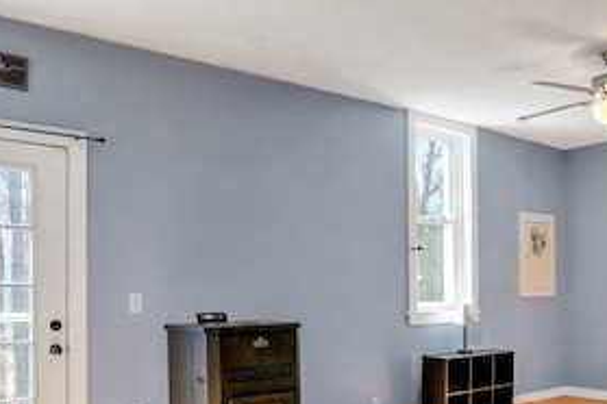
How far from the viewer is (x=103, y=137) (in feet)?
14.7

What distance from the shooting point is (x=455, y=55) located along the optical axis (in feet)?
14.8

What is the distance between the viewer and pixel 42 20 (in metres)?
4.32

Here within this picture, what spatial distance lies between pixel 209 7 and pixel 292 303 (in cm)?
212

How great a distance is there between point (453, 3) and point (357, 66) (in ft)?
3.91

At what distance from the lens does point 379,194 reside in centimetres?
567

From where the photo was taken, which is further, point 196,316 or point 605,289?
point 605,289

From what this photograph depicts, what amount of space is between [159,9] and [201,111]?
0.91 meters

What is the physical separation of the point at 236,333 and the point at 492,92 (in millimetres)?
2893

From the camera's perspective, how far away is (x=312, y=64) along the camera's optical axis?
4828 millimetres

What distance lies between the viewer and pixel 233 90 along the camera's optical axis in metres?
5.02

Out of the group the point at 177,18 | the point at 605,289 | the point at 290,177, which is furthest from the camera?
the point at 605,289

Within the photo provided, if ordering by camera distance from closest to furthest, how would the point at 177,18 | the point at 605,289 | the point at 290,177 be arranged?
the point at 177,18
the point at 290,177
the point at 605,289

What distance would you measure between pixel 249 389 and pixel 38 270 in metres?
1.42

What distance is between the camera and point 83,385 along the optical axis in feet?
13.7

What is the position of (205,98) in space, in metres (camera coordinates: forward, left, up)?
(4.89, 0.62, 0.66)

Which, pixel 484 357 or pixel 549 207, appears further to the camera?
pixel 549 207

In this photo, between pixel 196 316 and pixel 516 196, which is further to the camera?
pixel 516 196

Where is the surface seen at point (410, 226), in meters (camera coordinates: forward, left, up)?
(5.77, -0.93, -0.22)

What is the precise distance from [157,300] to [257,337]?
1025 millimetres

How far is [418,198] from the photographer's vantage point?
6.05m

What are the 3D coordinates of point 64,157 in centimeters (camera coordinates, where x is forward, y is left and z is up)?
(435, 136, 22)

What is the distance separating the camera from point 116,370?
432 cm
